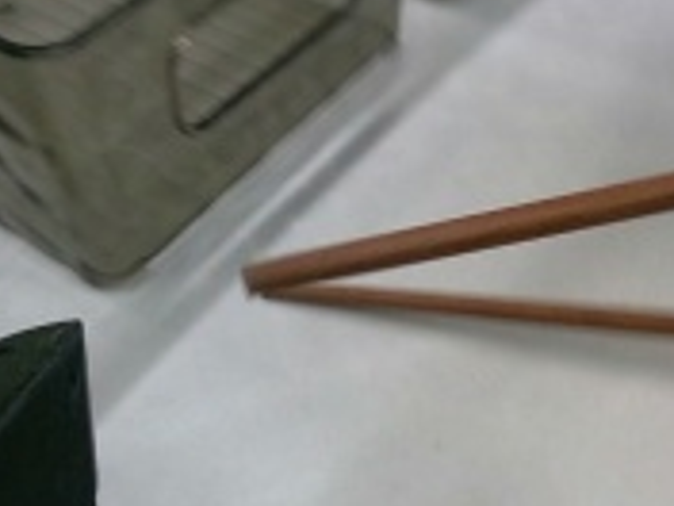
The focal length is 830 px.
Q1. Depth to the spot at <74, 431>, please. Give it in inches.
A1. It's 3.6 inches away.

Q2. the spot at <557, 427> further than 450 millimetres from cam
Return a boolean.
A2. False

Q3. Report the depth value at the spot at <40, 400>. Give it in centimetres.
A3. I'd say 8.2 centimetres.

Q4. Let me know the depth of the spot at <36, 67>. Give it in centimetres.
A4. That's 17.1 centimetres.

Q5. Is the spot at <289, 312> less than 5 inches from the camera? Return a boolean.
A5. False

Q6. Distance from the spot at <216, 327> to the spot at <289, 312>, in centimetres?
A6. Around 2.0 centimetres.

